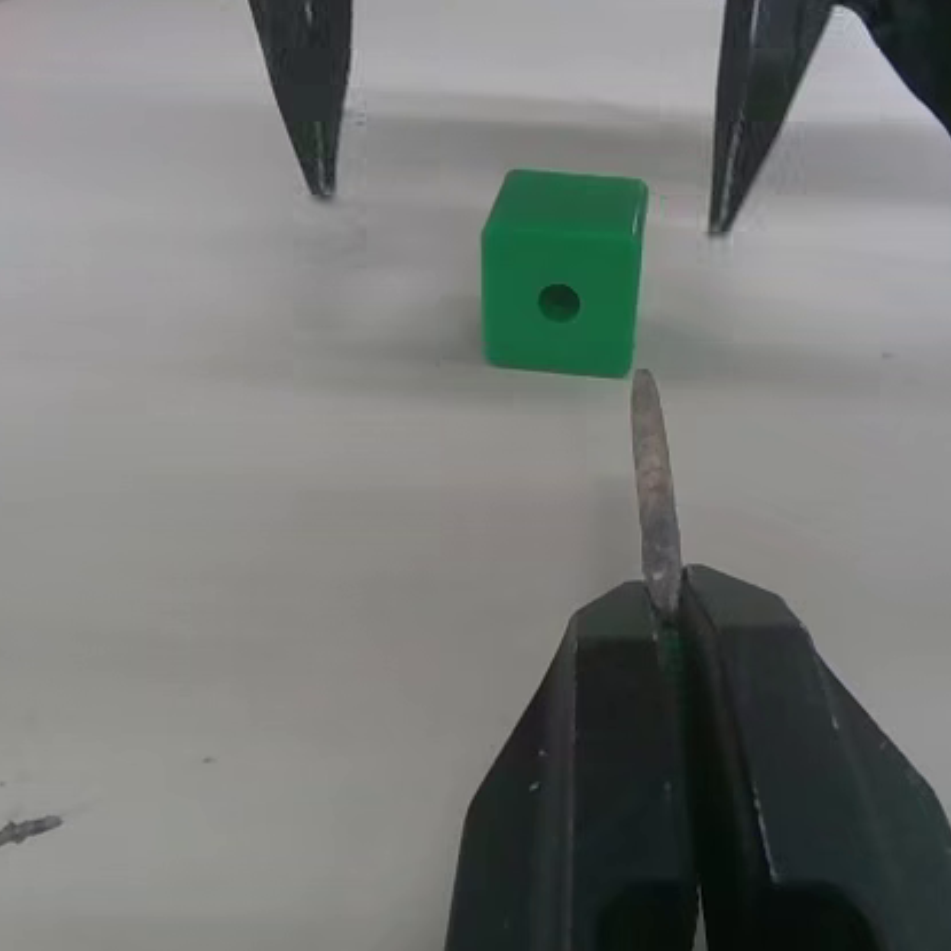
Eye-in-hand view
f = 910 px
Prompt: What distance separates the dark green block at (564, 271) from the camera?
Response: approximately 16.0 cm

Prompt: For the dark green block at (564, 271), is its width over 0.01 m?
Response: yes

